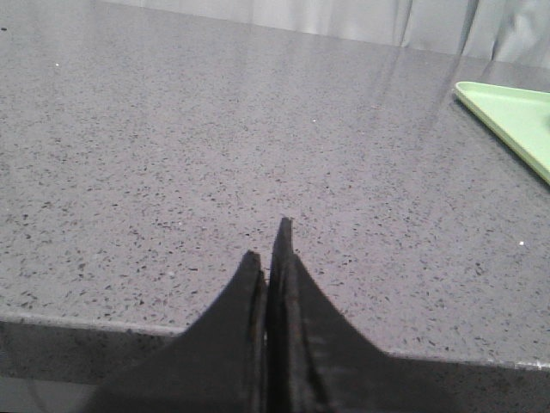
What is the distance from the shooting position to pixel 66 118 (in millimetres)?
315

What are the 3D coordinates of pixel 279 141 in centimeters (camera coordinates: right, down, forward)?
(0.3, -3.6, 33.4)

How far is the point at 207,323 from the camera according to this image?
78mm

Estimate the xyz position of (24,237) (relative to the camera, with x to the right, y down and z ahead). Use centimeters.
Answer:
(-12.0, 2.4, 20.2)

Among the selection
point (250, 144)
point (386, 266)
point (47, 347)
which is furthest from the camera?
point (250, 144)

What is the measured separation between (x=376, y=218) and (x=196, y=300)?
0.412 ft

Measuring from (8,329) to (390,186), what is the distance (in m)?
0.233

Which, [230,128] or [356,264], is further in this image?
[230,128]

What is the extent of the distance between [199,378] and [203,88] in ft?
1.243

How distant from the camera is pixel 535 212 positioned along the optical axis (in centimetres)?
29.2

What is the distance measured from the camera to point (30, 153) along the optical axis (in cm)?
26.6

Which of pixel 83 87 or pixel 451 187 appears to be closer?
pixel 451 187

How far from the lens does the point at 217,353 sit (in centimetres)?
6.7

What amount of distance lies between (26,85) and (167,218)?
0.221m

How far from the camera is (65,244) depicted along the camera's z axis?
202 mm

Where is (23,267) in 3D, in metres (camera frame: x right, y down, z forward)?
(-0.110, 0.035, 0.186)

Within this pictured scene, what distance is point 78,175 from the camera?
0.831 feet

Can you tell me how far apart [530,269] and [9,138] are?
329 mm

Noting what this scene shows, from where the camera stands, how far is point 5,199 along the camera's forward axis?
225 millimetres

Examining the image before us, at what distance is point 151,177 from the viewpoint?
26.2cm

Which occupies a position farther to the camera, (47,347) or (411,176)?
(411,176)

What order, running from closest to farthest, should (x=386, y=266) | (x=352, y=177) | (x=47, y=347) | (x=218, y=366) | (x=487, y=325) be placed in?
(x=218, y=366), (x=47, y=347), (x=487, y=325), (x=386, y=266), (x=352, y=177)

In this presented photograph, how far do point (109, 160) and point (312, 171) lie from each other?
13.5 centimetres
